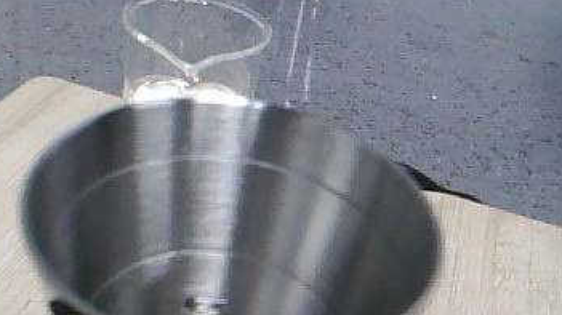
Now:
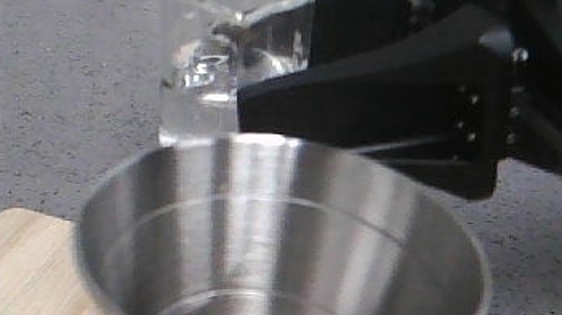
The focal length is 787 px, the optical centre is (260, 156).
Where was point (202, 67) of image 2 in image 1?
moved
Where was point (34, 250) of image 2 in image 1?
[64, 115]
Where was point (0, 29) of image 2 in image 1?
out of view
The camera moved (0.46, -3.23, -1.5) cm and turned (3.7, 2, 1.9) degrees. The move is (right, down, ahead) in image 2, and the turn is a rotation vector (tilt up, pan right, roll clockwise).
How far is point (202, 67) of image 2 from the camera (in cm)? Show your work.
Match in image 1: it moved, so can't triangulate
Depth ≈ 22.7 cm
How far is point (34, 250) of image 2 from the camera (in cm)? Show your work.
Match in image 1: (64, 115)
Lens distortion: small
With the camera's turn undone = (64, 115) rotated by (-3.7, -2, -1.9) degrees = (34, 173)
Shift in y = 173 − 250 = -77 px
Pixels from centre = 173 − 156 = 17 px
Depth = (focal length × move down − pixels from centre × move ahead) / shift = (787 × (-3.23) − 17 × (-1.5)) / (-77) = (-2542.01 − (-25.5)) / (-77) = -2516.51 / (-77) = 32.7 cm
